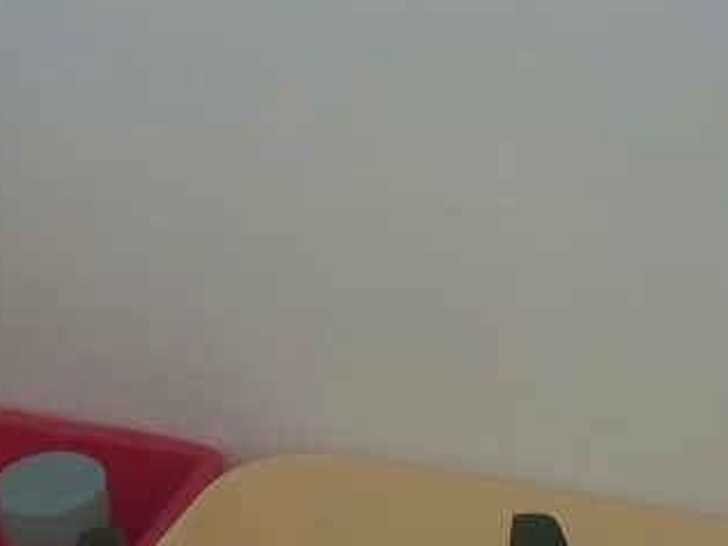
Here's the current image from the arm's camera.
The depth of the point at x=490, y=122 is 362 mm.
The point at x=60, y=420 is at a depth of 461 mm.
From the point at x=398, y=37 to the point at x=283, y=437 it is 195 mm.
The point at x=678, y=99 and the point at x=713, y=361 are 103 mm apart.
